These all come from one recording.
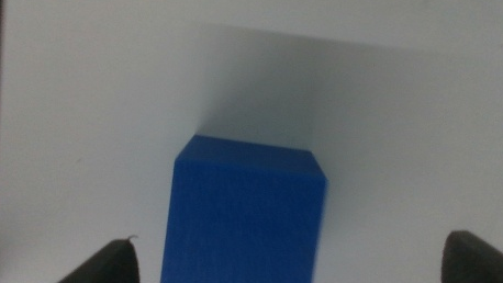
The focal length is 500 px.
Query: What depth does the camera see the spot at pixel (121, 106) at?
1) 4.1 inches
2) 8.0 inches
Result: 2)
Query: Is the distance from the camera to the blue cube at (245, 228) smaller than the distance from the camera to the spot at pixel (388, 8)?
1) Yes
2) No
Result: 1)
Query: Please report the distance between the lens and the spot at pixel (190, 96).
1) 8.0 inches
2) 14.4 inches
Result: 1)
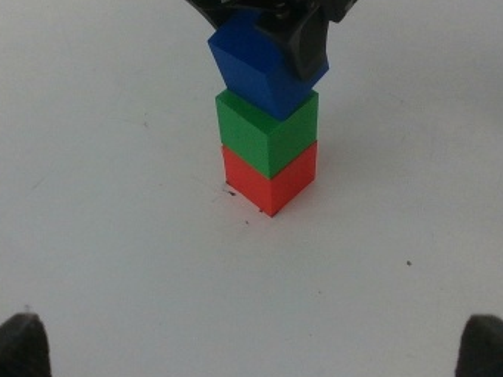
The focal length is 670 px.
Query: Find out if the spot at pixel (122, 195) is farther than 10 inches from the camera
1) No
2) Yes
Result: 2)
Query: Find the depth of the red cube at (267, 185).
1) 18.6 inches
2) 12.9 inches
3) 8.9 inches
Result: 1)
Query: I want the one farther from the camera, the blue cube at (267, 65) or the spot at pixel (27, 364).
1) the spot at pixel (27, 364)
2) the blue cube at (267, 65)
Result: 2)
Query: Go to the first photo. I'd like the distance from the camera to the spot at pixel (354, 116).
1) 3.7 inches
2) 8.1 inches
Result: 2)
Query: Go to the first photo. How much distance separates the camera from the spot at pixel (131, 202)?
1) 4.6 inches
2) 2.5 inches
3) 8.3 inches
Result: 3)
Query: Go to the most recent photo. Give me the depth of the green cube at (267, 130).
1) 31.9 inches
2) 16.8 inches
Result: 2)
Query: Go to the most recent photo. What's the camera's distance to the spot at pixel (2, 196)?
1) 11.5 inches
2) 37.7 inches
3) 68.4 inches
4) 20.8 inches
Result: 4)
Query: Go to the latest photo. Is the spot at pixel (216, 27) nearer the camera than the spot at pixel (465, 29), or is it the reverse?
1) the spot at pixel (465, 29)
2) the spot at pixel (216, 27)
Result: 2)
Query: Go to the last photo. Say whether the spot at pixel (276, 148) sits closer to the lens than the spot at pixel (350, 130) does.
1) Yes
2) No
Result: 1)
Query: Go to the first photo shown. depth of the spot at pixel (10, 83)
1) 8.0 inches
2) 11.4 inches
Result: 1)
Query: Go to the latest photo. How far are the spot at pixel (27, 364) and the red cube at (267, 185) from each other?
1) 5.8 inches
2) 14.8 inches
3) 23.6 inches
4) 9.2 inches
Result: 2)
